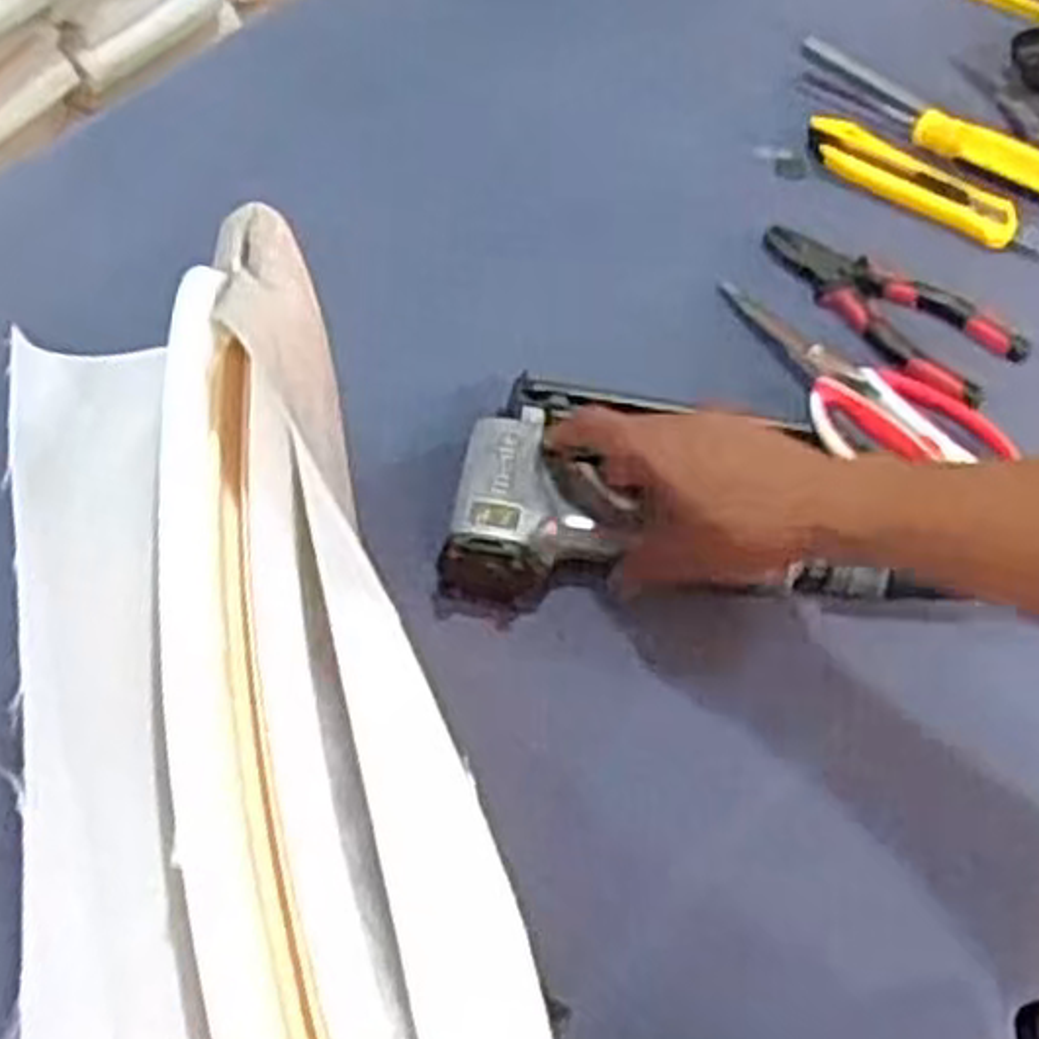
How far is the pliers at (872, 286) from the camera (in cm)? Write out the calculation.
Edges: (763, 237), (1021, 361)
Physical span across the view ≈ 16.3 cm
Span in the image = √((1021 - 763)² + (361 - 237)²) = 286 px
Focal length ≈ 1350 px
Depth = focal length · physical span / span in the image = 1350 · 16.3 / 286 = 76.9 cm
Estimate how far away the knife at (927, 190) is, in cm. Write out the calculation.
Edges: (806, 131), (1018, 237)
Physical span across the view ≈ 14.5 cm
Span in the image = √((1018 - 806)² + (237 - 131)²) = 237 px
Depth = focal length · physical span / span in the image = 1350 · 14.5 / 237 = 82.6 cm
